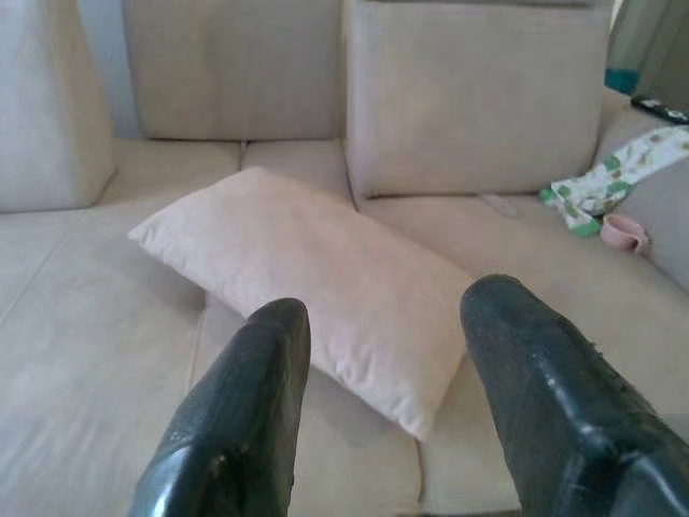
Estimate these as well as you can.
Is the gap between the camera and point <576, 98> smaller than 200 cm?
Yep.
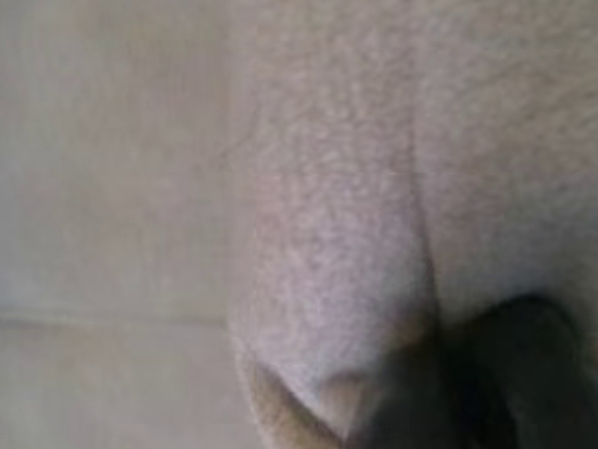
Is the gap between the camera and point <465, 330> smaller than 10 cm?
Yep.
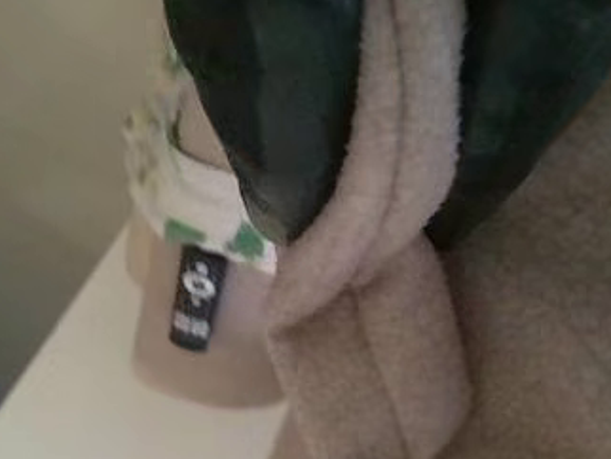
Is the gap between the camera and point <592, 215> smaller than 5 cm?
Nope.
